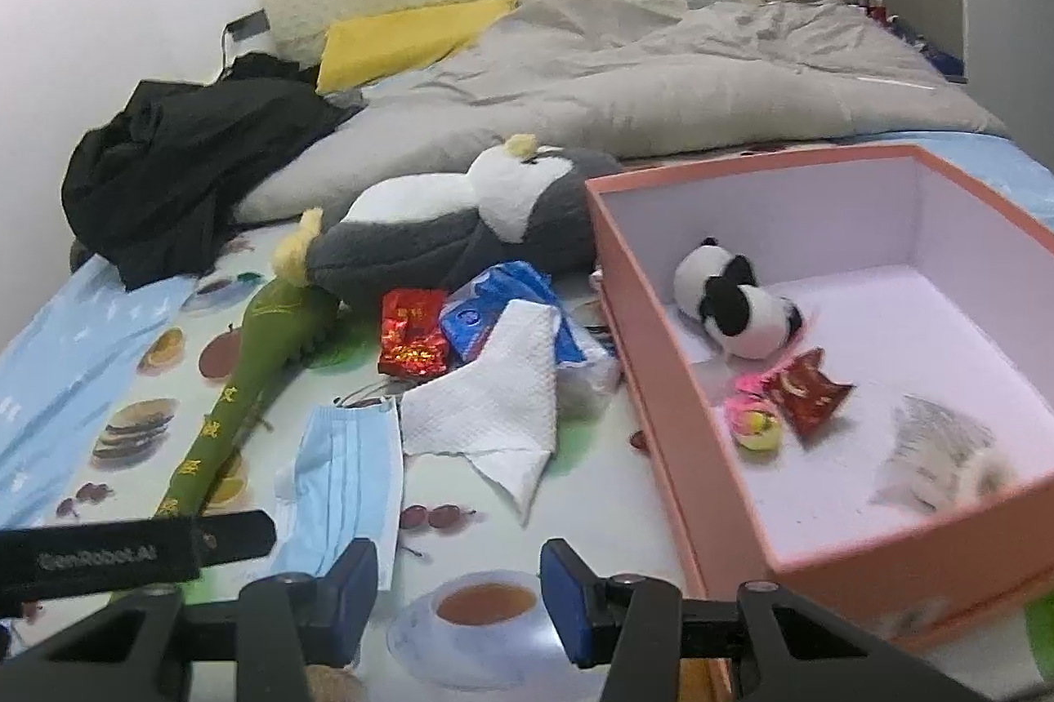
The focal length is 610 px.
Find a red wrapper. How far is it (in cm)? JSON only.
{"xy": [413, 346], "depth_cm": 48.4}
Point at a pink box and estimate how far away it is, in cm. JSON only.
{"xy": [931, 287], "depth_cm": 40.4}
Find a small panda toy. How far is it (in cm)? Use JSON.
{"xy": [717, 291], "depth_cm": 38.3}
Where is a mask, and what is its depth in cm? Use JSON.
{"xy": [341, 490], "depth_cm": 40.7}
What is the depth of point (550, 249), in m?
0.50
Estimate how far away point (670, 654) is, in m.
0.07
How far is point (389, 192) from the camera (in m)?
0.53
